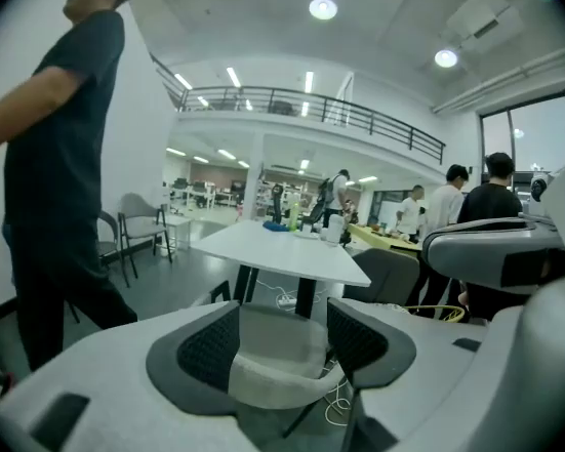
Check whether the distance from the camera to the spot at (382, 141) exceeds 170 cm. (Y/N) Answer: Y
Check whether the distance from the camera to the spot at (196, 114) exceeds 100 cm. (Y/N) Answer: Y
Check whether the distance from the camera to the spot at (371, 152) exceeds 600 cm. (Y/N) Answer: N
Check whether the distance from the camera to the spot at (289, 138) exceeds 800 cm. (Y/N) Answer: N
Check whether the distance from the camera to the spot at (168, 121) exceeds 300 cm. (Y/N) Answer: N
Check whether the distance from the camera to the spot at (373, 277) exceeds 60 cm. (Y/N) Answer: Y
